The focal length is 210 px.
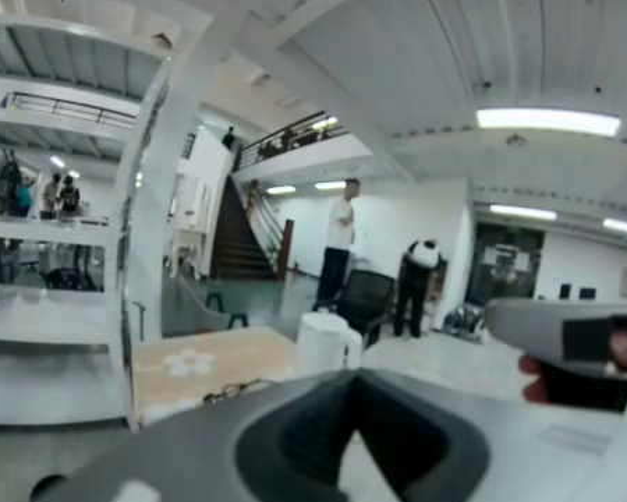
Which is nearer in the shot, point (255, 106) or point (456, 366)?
point (456, 366)

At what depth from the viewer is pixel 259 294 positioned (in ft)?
10.359

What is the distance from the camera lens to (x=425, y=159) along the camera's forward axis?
2997 millimetres

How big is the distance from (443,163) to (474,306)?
12.696ft

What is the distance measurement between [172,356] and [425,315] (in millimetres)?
3174

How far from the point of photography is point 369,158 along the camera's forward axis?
3055mm

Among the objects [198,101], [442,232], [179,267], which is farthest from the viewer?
[179,267]

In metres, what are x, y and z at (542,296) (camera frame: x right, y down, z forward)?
(5.267, 0.982, 3.063)

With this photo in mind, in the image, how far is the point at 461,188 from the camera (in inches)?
116.42

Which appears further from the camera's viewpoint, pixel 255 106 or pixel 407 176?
pixel 255 106

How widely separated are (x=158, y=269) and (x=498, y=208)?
4618 millimetres

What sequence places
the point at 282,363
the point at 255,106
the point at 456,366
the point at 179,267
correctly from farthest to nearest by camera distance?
the point at 255,106 > the point at 179,267 > the point at 456,366 > the point at 282,363

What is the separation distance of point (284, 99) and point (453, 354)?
27.094 feet

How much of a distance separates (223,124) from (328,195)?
4.439m

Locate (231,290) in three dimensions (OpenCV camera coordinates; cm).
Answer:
(-122.5, 57.6, 308.3)

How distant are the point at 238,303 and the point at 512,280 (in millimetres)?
5972

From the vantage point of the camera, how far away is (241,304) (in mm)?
2626

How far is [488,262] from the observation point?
4273mm

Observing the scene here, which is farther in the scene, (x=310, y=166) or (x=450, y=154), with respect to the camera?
(x=310, y=166)

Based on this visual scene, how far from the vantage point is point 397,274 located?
3619mm

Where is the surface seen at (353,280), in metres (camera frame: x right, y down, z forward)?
(0.361, 0.276, 1.888)

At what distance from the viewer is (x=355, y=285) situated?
185.8cm

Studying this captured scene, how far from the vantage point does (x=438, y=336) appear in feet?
9.263
